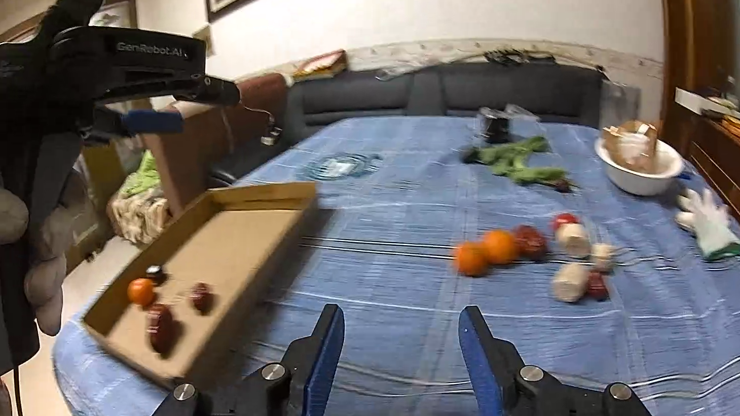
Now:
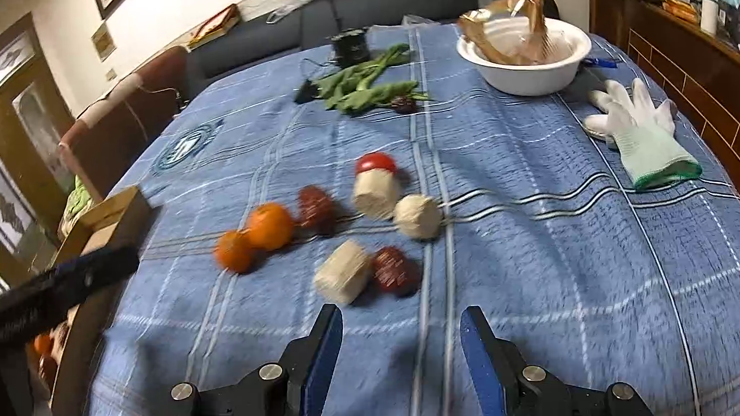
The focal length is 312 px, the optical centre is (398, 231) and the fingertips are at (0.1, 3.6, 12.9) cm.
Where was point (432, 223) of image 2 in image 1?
[610, 263]
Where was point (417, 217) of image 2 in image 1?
[609, 255]
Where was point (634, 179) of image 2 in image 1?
[706, 254]
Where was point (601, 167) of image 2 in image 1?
[690, 245]
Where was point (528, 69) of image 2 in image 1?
[647, 176]
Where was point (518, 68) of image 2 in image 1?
[641, 175]
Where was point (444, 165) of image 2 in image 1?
[608, 230]
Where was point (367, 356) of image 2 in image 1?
[592, 331]
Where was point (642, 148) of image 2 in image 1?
[711, 235]
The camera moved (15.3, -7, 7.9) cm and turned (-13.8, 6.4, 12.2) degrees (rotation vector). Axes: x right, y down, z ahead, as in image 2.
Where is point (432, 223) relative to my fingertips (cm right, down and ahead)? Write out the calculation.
In image 1: (610, 263)
Lens distortion: too large to triangulate
Estimated depth ≈ 19.1 cm
Right of the camera = (x - centre x) · depth / focal length = (432 - 398) · 19.1 / 312 = 2.1 cm
Down from the camera = (y - centre y) · depth / focal length = (223 - 231) · 19.1 / 312 = -0.5 cm
Offset = (right, down, depth) - fingertips = (2.1, -0.5, 19.1) - (0.1, 3.6, 12.9) = (2.0, -4.1, 6.2) cm
Between the fingers? no
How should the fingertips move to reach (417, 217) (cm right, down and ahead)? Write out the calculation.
In image 1: (609, 255)
Lens distortion: too large to triangulate
Estimated depth ≈ 18.1 cm
Right of the camera = (x - centre x) · depth / focal length = (417 - 398) · 18.1 / 312 = 1.1 cm
Down from the camera = (y - centre y) · depth / focal length = (217 - 231) · 18.1 / 312 = -0.8 cm
Offset = (right, down, depth) - fingertips = (1.1, -0.8, 18.1) - (0.1, 3.6, 12.9) = (1.0, -4.4, 5.2) cm
Between the fingers? no
